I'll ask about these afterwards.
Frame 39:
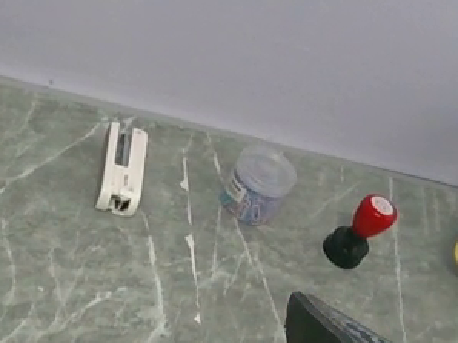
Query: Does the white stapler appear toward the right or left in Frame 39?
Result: left
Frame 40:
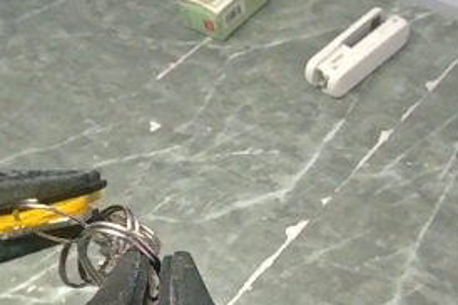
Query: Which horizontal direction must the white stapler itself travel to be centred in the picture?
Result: left
